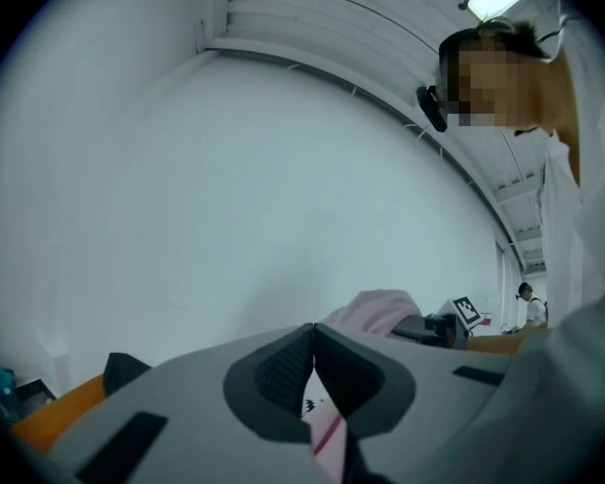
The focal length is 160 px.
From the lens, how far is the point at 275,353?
0.067m

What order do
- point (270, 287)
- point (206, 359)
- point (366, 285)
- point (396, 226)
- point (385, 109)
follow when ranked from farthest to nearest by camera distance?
point (385, 109)
point (396, 226)
point (366, 285)
point (270, 287)
point (206, 359)

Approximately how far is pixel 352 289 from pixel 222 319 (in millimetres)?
530

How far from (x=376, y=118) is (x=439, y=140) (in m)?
0.835

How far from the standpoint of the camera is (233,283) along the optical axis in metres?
0.528

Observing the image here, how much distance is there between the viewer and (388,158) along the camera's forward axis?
3.108ft

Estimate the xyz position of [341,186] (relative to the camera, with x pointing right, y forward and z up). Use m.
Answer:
(0.199, 0.768, 0.288)

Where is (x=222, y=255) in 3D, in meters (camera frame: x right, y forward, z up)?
(-0.291, 0.543, -0.047)

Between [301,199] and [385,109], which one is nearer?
[301,199]

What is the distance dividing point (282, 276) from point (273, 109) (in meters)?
0.964

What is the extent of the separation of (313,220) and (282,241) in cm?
16.9

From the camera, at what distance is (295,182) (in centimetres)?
70.2

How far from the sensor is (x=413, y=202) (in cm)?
91.3

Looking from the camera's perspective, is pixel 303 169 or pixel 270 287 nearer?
pixel 270 287

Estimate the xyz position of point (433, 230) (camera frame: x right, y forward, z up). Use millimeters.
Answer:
(930, 918, 90)

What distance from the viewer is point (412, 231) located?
0.850 meters

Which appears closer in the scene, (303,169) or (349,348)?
(349,348)

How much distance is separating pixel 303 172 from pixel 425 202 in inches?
36.31

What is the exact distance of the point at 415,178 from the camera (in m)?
0.988

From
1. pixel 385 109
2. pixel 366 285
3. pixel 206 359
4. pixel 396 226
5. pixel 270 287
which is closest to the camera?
pixel 206 359

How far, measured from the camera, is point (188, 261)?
0.506m

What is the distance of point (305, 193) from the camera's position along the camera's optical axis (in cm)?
70.1

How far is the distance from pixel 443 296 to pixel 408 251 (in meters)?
0.491
